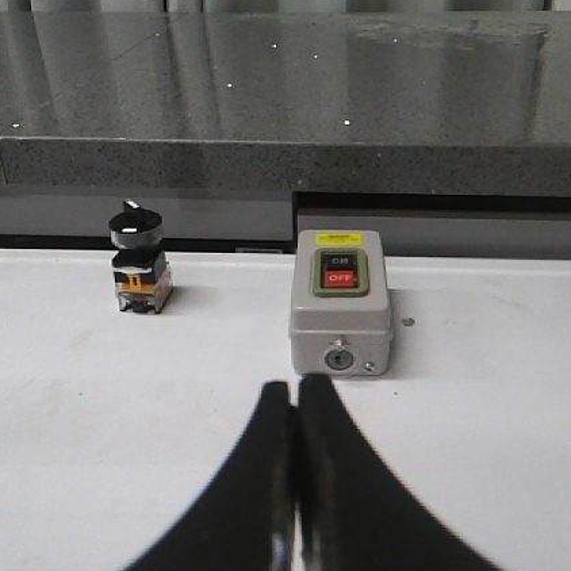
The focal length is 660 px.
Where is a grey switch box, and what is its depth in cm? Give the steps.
Location: (341, 306)
Edge pixels: (291, 303), (389, 303)
Size in pixels = 389 - 291 = 98 px
Physical size ≈ 5.6 cm
Depth = focal length * physical size / size in pixels = 660 * 5.6 / 98 = 37.7 cm
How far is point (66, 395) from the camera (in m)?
0.39
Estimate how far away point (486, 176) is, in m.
0.48
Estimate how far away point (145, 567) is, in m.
0.06
